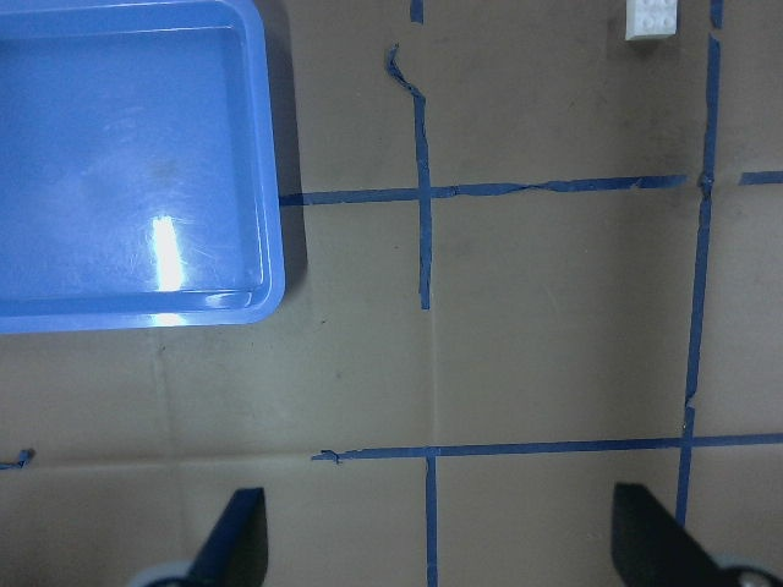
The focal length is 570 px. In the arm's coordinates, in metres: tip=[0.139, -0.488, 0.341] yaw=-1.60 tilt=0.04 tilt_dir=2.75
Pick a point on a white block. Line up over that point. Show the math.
White block: at (651, 18)
Going straight down, the gripper lands at: (414, 300)
Gap right in the picture ≈ 0.183 m
Gap up in the picture ≈ 0.217 m
Picture right, in the arm's axes = (cos(yaw), sin(yaw)) = (cos(-1.60), sin(-1.60)) = (-0.029, -1.000)
Picture up, in the arm's axes = (-sin(yaw), cos(yaw)) = (1.000, -0.029)
Move = gap right · picture right + gap up · picture up = 0.183 · (-0.029, -1.000) + 0.217 · (1.000, -0.029) = (0.212, -0.189) m
Target = tip + move = (0.139, -0.488) + (0.212, -0.189) = (0.351, -0.677) m
Length of the move = √(0.212² + (-0.189)²) = 0.284 m
Lined up before the move (within 0.02 m)? 0.284 ≥ 0.02, so no
